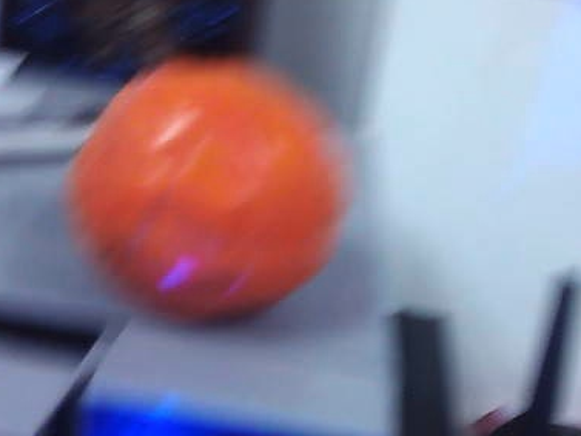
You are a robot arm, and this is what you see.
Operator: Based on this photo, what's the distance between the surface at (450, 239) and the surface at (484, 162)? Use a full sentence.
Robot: Measured point to point, the surface at (450, 239) and the surface at (484, 162) are 76mm apart.
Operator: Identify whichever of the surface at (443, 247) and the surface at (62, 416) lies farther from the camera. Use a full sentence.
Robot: In terms of distance to the camera, between the surface at (443, 247) and the surface at (62, 416) the larger belongs to the surface at (443, 247).
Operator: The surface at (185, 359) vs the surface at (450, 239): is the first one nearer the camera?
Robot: Yes.
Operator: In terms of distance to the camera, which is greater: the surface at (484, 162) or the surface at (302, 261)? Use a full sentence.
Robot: Of the two, the surface at (484, 162) and the surface at (302, 261), the farther is the surface at (484, 162).
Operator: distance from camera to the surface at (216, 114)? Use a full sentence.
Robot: The camera sees the surface at (216, 114) at a depth of 181mm.
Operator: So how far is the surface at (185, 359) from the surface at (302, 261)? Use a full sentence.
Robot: The surface at (185, 359) and the surface at (302, 261) sit about 41mm from each other.
